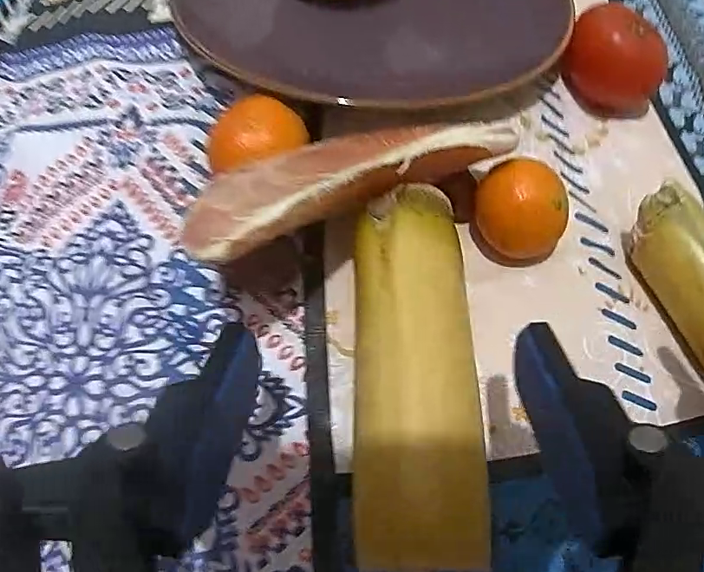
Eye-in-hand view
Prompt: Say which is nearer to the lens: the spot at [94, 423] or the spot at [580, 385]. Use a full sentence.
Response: For the spot at [94, 423] versus the spot at [580, 385], closer to the camera is the spot at [580, 385].

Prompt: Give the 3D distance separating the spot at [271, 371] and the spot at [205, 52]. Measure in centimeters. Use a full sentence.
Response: The spot at [205, 52] lies at a distance from the spot at [271, 371] of about 12.1 cm.

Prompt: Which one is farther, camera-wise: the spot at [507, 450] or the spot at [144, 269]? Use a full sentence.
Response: Between the spot at [507, 450] and the spot at [144, 269], the object deeper in the scene is the spot at [144, 269].

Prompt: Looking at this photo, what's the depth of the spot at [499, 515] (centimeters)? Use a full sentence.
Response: The spot at [499, 515] lies at roughly 14.2 cm from the camera.

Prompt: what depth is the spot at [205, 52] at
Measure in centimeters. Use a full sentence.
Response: The image puts the spot at [205, 52] at a depth of 18.6 cm.

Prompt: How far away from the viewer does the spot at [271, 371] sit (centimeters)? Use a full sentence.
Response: From where the picture was taken, the spot at [271, 371] is about 16.3 cm away.

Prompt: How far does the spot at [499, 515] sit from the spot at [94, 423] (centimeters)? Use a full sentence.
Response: The actual distance between the spot at [94, 423] and the spot at [499, 515] is close to 12.3 cm.

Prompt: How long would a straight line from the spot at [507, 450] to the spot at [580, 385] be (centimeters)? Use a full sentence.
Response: As the crow flies, the spot at [507, 450] to the spot at [580, 385] is 6.7 cm.

